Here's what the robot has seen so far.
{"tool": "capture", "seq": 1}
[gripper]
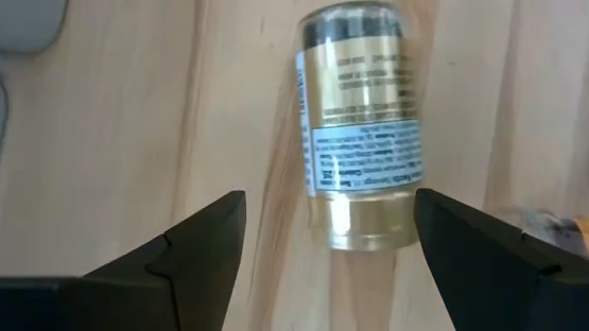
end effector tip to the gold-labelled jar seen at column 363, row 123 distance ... 5 cm.
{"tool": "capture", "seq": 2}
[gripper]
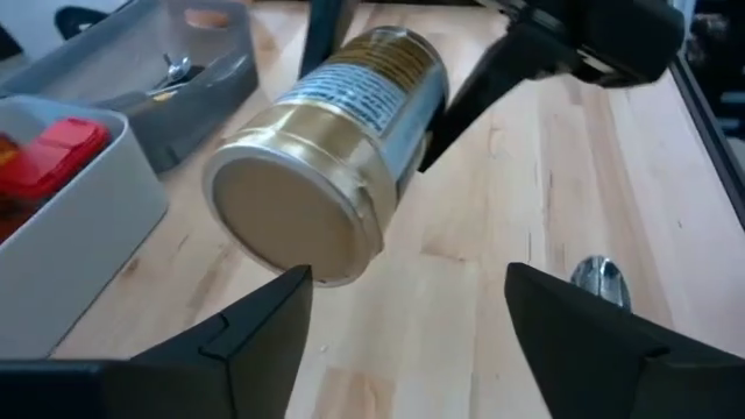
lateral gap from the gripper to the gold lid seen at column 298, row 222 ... Left 3 cm.
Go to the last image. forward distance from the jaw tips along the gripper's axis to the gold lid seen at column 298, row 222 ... 1 cm.
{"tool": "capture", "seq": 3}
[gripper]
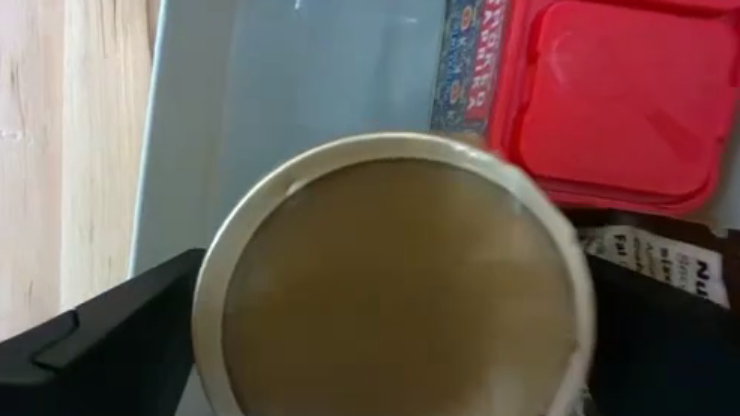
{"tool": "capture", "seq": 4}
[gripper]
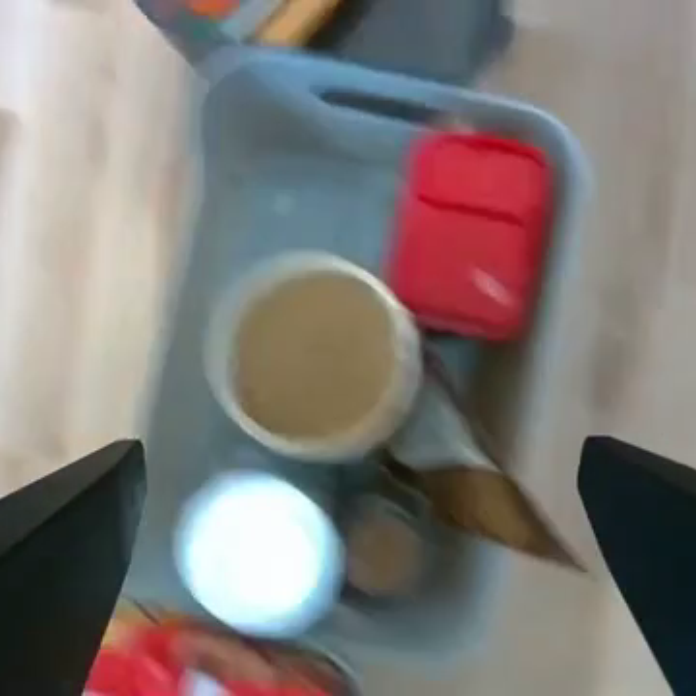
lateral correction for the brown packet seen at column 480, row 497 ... Right 5 cm.
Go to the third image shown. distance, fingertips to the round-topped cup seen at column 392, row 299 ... 3 cm.
